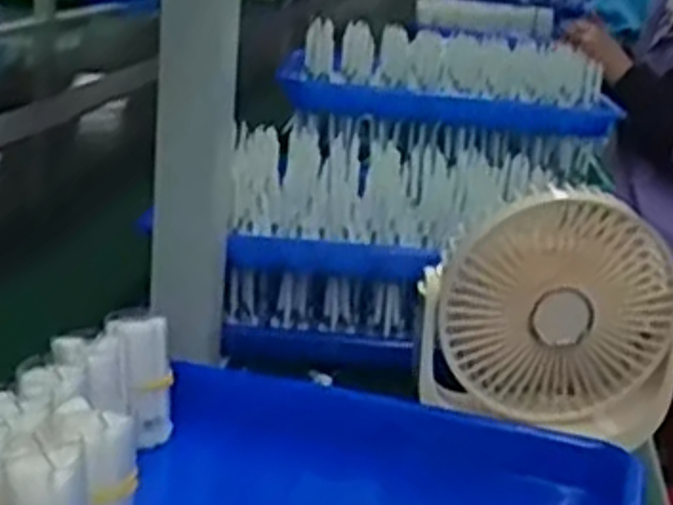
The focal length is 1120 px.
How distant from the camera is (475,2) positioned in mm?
1979

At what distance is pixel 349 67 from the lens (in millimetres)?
1023

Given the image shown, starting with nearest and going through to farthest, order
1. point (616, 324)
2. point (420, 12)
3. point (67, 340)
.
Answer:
point (67, 340), point (616, 324), point (420, 12)

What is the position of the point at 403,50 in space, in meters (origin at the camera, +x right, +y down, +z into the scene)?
(0.063, -0.191, 1.056)

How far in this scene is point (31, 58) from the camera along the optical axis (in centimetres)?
265.5

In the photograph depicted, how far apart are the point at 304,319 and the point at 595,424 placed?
0.227m

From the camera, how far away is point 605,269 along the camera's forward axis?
670 mm

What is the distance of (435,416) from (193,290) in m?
0.172

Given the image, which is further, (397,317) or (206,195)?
(397,317)

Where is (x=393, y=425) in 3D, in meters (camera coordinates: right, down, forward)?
(0.035, 0.105, 0.681)

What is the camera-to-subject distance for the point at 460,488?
67.9 centimetres

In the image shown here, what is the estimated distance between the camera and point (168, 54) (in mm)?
666

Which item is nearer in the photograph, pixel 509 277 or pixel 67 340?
pixel 67 340

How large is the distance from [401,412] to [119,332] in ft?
0.581

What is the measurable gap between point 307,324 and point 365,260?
79 mm

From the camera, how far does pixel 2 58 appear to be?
2747 mm

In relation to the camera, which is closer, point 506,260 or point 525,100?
point 506,260

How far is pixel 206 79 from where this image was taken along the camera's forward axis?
2.210ft

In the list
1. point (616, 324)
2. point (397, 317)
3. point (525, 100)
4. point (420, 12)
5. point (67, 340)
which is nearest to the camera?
point (67, 340)

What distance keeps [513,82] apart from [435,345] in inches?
15.34

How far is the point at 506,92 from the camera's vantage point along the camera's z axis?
97.5 centimetres

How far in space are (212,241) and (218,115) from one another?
0.083 m

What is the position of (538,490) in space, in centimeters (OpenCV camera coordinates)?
(11.6, 13.7, 64.3)
